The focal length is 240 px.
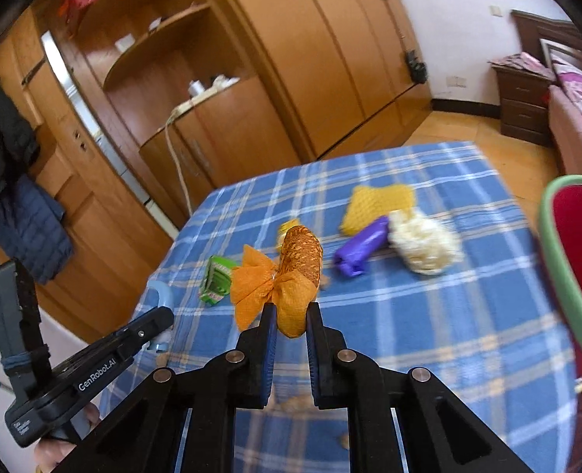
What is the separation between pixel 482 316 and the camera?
0.460 ft

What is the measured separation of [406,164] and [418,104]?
1626 mm

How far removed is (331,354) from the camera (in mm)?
76

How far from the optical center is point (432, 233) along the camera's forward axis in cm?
17.9

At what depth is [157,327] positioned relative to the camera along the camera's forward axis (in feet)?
0.522

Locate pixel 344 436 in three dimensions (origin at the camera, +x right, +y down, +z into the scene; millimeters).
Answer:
(38, 143, 125)

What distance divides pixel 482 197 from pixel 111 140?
1.252m

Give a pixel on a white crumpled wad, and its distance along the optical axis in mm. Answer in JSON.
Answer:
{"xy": [425, 246], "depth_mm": 178}

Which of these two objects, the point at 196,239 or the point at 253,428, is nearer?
the point at 253,428

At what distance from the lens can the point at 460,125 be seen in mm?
1351

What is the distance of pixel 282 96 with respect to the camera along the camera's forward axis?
76.0 centimetres

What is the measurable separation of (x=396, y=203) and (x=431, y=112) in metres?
2.062

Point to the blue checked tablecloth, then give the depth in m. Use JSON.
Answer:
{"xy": [434, 332], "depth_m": 0.154}

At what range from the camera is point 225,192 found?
51.1 centimetres

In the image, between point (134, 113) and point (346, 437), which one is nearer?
point (346, 437)

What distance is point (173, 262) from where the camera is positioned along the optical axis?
0.388 m

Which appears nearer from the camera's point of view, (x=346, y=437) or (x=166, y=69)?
(x=346, y=437)

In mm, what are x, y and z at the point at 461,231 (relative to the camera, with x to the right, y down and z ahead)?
(178, -7, 205)

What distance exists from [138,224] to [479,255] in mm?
964

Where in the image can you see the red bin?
[562,262]
